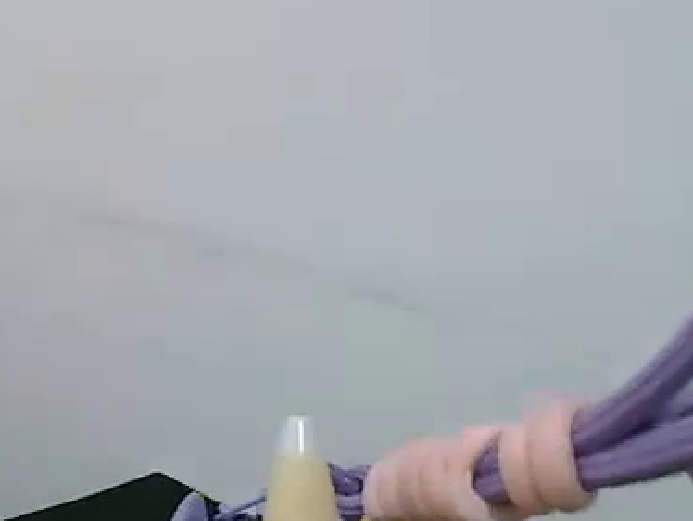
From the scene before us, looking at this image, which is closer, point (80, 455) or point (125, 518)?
point (125, 518)

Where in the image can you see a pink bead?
(495, 466)

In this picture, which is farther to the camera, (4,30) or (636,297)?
(4,30)

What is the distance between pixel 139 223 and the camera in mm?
866

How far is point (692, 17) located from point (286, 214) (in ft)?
1.201

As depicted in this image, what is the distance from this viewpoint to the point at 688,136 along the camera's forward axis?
0.629m

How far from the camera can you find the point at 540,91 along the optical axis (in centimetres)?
67.5

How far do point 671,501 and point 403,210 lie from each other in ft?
1.032

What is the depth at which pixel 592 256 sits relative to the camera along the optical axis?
2.141 ft

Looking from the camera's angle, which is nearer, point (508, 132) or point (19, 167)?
point (508, 132)

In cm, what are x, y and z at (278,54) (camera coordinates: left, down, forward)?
(6.3, -19.0, 78.9)

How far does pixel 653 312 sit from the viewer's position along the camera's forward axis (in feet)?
2.069

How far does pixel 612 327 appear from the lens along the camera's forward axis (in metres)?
0.644

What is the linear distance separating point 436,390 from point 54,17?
58.8 centimetres

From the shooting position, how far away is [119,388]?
874 mm

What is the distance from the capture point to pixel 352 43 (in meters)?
0.752

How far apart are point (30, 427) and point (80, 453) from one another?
0.262 ft

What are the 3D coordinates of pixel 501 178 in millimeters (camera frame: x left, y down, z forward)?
(-124, -65, 687)
